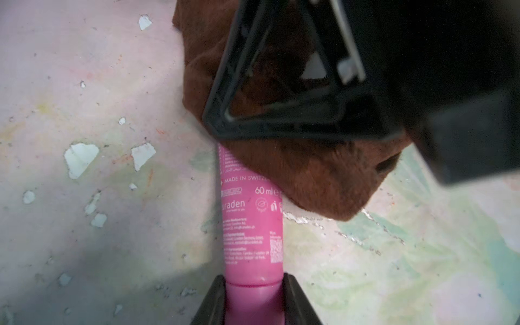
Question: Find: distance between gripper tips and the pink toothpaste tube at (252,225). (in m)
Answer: roughly 0.028 m

